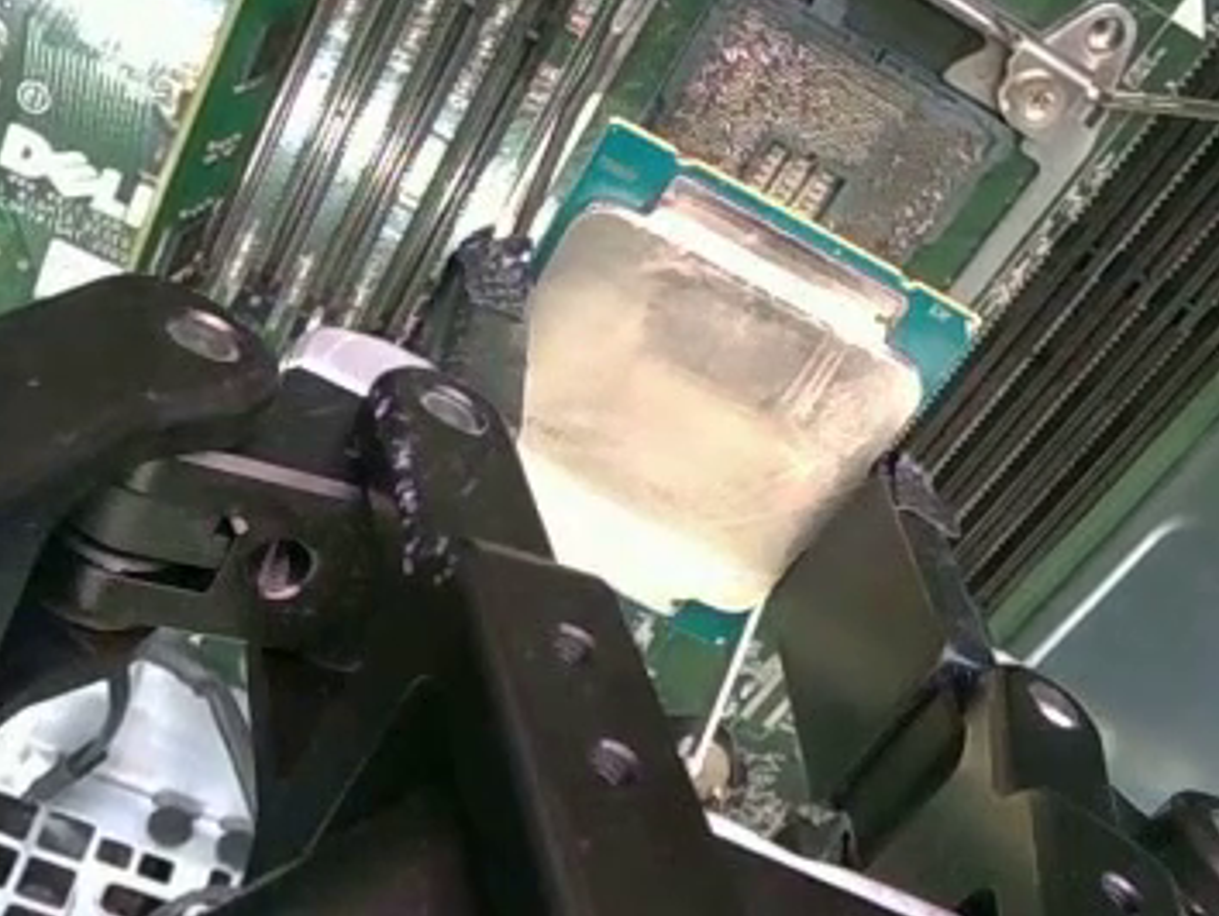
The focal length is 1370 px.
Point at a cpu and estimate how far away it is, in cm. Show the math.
Position in the image: (731, 373)
Opposite edges: (527, 298), (849, 484)
Span in the image = sqrt((849 - 527)^2 + (484 - 298)^2) = 372 px
True span: about 4.1 cm
Depth = focal length * true span / span in the image = 1370 * 4.1 / 372 = 15.1 cm
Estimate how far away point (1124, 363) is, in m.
0.231
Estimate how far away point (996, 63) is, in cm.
20.3
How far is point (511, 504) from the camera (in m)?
0.106
